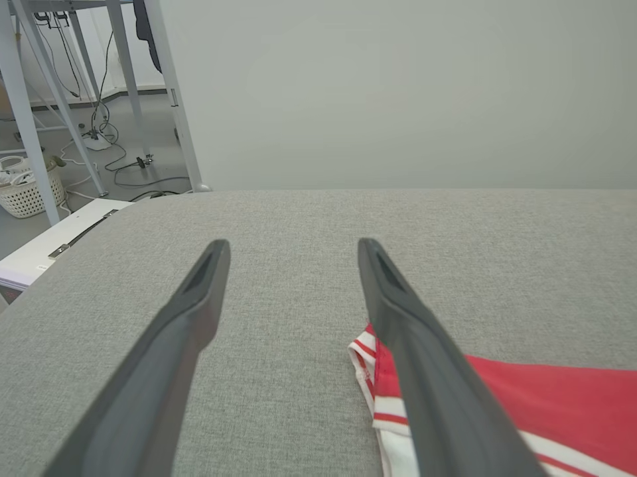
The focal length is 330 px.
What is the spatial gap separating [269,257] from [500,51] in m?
0.504

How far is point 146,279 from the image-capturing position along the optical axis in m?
0.305

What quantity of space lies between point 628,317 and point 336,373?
0.222m

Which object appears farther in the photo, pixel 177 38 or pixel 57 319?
pixel 177 38

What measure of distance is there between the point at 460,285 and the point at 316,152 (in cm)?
44.9

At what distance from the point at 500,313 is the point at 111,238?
420 mm

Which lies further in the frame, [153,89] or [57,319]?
[153,89]

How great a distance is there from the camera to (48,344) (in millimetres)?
246

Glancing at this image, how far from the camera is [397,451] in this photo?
7.39 inches

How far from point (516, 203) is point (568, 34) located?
12.68 inches

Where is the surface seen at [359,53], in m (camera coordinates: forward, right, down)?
(0.544, 0.069, -0.315)

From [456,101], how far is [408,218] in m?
0.326

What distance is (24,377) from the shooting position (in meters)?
0.221

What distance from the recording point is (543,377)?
21.2 centimetres

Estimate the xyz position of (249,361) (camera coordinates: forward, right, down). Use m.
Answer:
(0.232, -0.050, 0.089)

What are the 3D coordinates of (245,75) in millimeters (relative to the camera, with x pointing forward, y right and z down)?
(581, -136, -305)

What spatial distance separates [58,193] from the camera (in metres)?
1.159

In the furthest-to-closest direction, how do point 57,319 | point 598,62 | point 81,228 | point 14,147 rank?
point 14,147 → point 81,228 → point 598,62 → point 57,319

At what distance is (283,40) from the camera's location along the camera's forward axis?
1.771 feet

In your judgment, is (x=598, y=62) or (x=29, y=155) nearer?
(x=598, y=62)

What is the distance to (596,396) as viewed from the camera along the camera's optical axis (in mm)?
202

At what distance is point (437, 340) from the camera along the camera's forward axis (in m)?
0.072

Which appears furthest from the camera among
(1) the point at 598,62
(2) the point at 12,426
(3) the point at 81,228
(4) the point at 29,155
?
(4) the point at 29,155
